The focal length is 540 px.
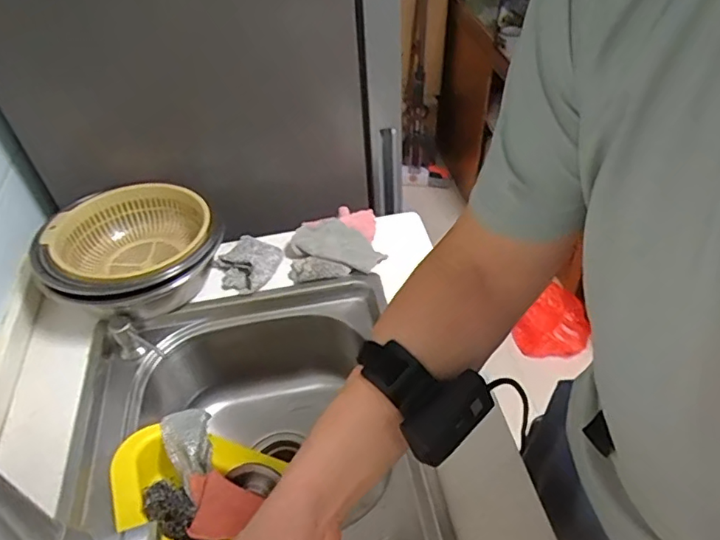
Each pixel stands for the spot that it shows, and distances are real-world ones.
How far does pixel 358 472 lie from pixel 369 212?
550 mm

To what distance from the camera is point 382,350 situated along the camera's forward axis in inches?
16.23

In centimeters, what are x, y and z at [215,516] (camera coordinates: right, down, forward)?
(-15.5, 26.3, 57.7)

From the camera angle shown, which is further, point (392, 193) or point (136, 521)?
point (392, 193)

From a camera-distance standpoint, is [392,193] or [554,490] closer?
[554,490]

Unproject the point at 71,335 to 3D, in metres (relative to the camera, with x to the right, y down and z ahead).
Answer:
(-0.412, 0.093, 0.772)

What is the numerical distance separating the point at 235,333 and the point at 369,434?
16.99 inches

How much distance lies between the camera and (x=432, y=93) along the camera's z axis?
1.989 m

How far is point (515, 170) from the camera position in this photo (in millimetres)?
337

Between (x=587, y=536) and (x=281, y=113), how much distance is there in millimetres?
1124

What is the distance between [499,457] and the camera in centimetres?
56.9

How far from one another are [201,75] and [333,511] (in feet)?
2.924

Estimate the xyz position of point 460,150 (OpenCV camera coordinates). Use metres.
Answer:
(0.406, -0.480, 2.177)

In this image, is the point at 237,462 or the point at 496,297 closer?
the point at 496,297

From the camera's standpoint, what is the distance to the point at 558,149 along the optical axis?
1.020 feet

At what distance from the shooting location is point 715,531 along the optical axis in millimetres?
297

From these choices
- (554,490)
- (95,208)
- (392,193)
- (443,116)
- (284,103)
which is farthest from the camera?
(443,116)

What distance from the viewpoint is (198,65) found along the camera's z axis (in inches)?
39.85

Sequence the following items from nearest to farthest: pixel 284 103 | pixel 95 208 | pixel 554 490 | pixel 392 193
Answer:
pixel 554 490, pixel 95 208, pixel 392 193, pixel 284 103

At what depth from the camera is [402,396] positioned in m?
0.394

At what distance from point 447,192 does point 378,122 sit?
1355mm

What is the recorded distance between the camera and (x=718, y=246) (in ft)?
0.746

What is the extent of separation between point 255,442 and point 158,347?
20.4cm
